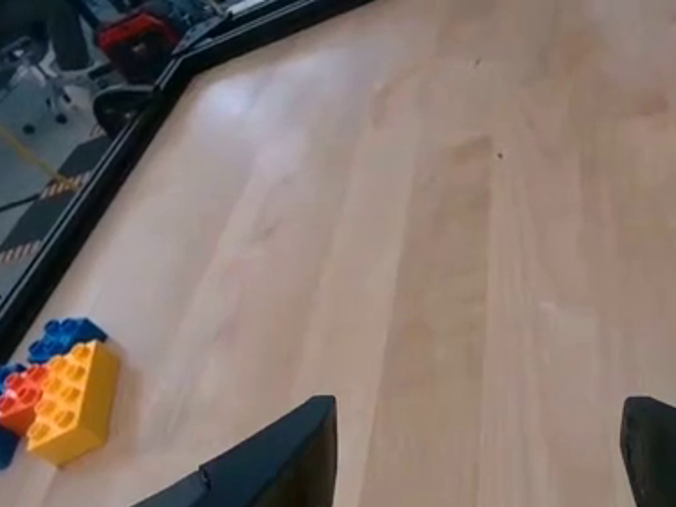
To push the yellow block at 73,408 out of the shot without it ever being centred, should the camera turn left or right? Format: JSON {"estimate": "right"}
If you were moving the yellow block at 73,408 instead, would you move it right or left, as the camera sees it, to put it dead centre? Format: JSON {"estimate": "right"}
